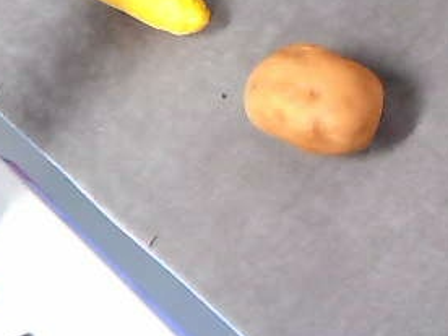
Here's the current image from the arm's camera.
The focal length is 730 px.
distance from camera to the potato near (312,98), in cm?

42.0

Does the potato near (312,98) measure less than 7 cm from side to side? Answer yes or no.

Yes.

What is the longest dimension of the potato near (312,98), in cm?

8.6

